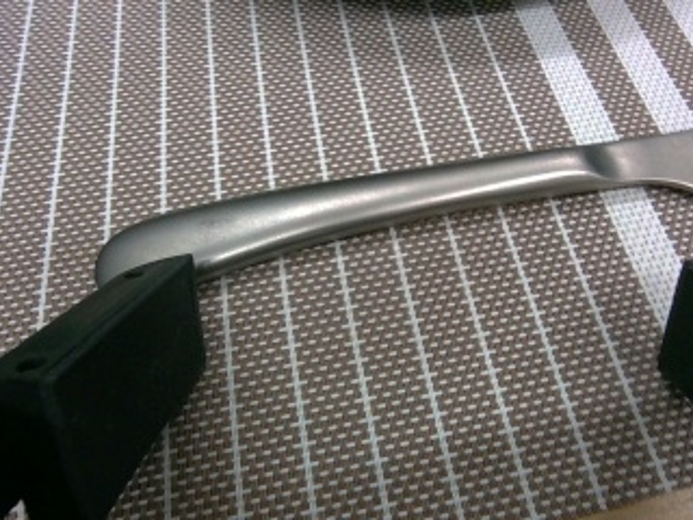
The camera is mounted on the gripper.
A string stretched from point (620, 79) to point (665, 473) would measure 0.10 m.
Point (659, 148) and point (635, 55) are 0.04 m apart.
The z-distance from the camera to point (635, 55) is 0.12 m.
